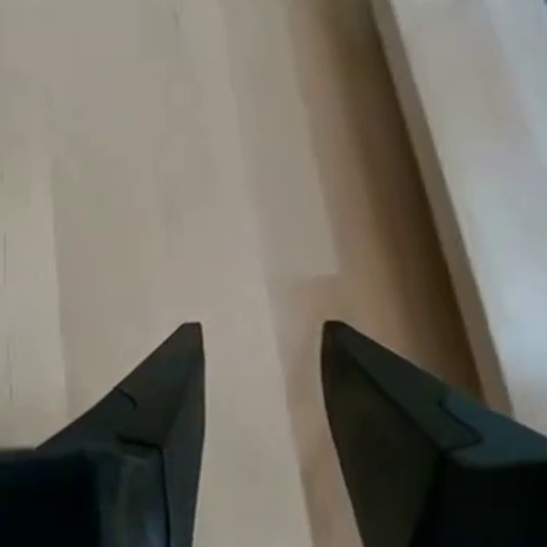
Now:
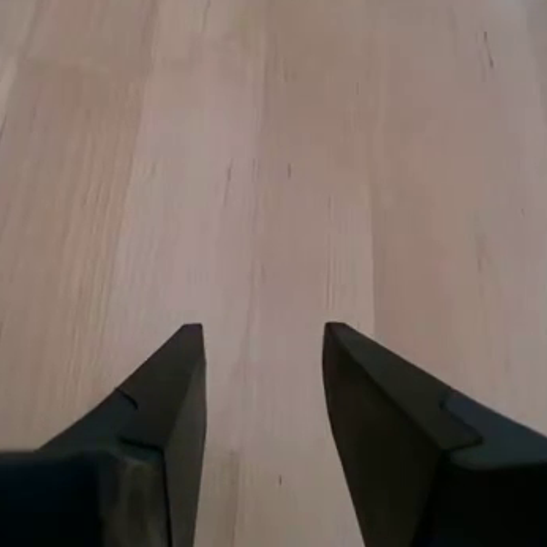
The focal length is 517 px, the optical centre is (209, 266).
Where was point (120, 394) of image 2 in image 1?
on the gripper
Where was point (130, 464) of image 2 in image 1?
on the gripper
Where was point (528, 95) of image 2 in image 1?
[208, 52]
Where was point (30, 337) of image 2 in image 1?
out of view
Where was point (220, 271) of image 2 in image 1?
out of view
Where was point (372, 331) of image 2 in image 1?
[54, 315]
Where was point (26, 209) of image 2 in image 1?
out of view
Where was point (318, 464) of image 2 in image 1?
hidden
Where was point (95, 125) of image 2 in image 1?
out of view
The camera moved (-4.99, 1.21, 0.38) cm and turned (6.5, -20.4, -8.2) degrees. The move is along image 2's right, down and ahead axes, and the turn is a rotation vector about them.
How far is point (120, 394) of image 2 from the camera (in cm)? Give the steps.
Same point in image 1: it moves with the camera, so can't triangulate
Depth ≈ 7.4 cm
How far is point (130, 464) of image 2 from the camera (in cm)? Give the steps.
Same point in image 1: it moves with the camera, so can't triangulate
Depth ≈ 4.3 cm
